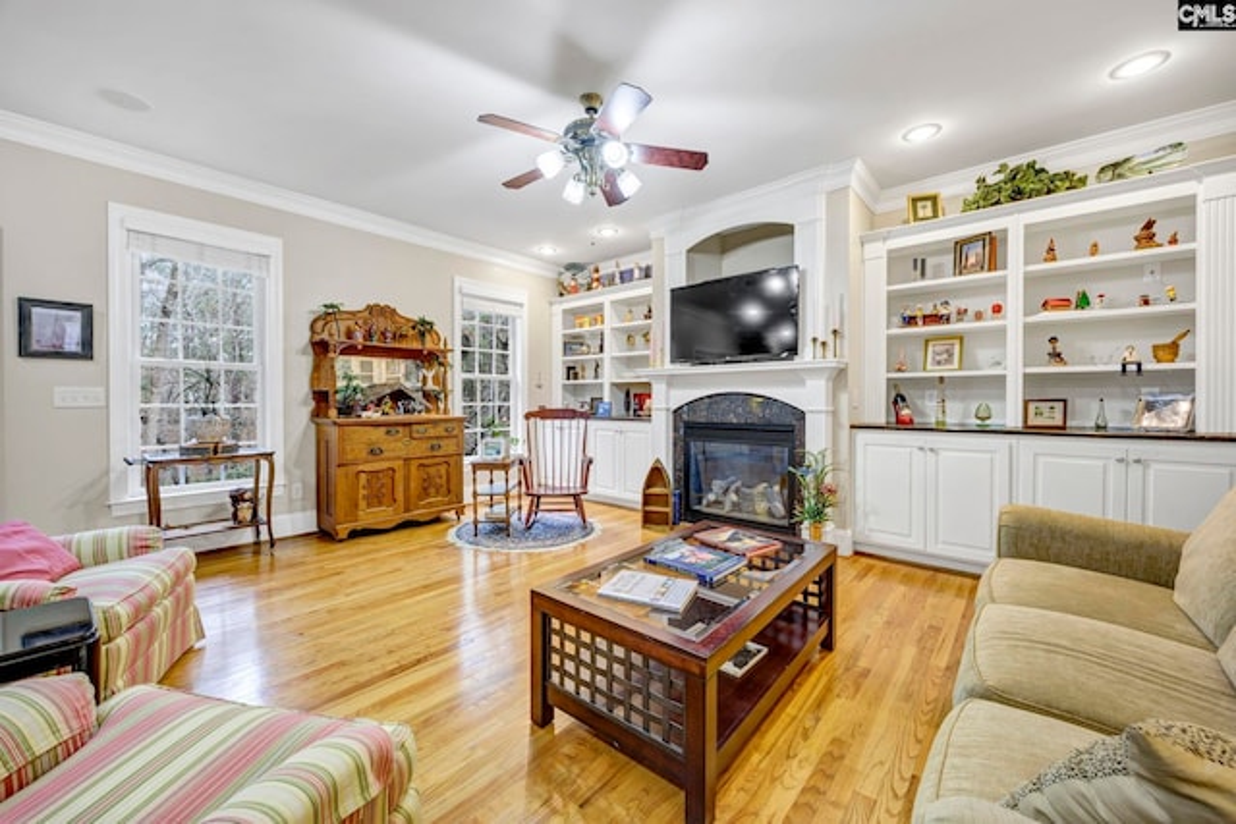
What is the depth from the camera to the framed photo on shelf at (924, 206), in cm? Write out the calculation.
Edges: (906, 208), (942, 208)
Real size across the line of sight ~ 24.7 cm
Size in the image = 942 - 906 = 36 px
Focal length ~ 510 px
Depth = focal length * real size / size in the image = 510 * 24.7 / 36 = 349.9 cm
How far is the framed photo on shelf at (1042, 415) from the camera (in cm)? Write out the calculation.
Edges: (1022, 413), (1067, 413)
Real size across the line of sight ~ 28.5 cm
Size in the image = 1067 - 1022 = 45 px
Depth = focal length * real size / size in the image = 510 * 28.5 / 45 = 323.0 cm
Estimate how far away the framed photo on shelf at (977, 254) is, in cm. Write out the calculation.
Edges: (953, 253), (997, 253)
Real size across the line of sight ~ 29.8 cm
Size in the image = 997 - 953 = 44 px
Depth = focal length * real size / size in the image = 510 * 29.8 / 44 = 345.4 cm
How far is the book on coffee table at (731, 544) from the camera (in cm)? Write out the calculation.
Edges: (697, 531), (774, 554)
Real size across the line of sight ~ 35.1 cm
Size in the image = sqrt((774 - 697)**2 + (554 - 531)**2) = 80 px
Depth = focal length * real size / size in the image = 510 * 35.1 / 80 = 223.8 cm
